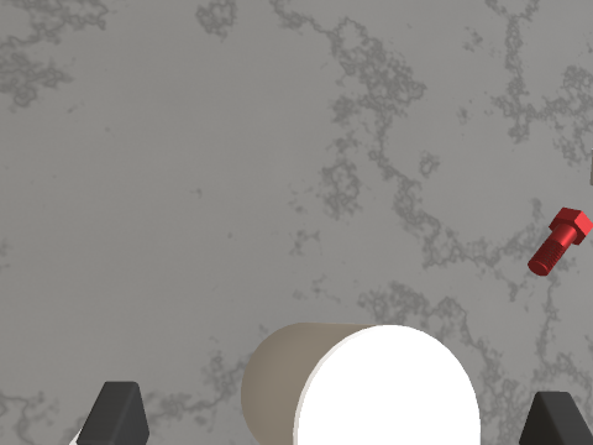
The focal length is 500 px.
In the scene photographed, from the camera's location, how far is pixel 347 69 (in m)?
0.177

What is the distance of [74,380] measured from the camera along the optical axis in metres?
0.136

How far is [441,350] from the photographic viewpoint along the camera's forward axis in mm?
103

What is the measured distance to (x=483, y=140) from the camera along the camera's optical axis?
0.188 metres

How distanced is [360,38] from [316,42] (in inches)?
0.68

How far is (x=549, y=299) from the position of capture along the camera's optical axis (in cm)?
18.3

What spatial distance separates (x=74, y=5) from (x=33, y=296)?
88mm

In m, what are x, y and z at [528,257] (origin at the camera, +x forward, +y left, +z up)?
(0.184, -0.087, -0.013)

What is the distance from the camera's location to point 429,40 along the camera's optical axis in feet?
0.620

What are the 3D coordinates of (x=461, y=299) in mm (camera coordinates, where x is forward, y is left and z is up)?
(173, -58, -27)

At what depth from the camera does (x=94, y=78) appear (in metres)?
0.152

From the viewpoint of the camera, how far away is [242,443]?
14.5 cm

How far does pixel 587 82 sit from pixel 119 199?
0.194m

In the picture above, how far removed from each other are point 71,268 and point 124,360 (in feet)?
0.097

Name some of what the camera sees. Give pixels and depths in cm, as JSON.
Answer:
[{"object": "bolt", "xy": [560, 239], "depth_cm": 17.8}, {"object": "cylinder", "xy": [357, 388], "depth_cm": 9.6}]
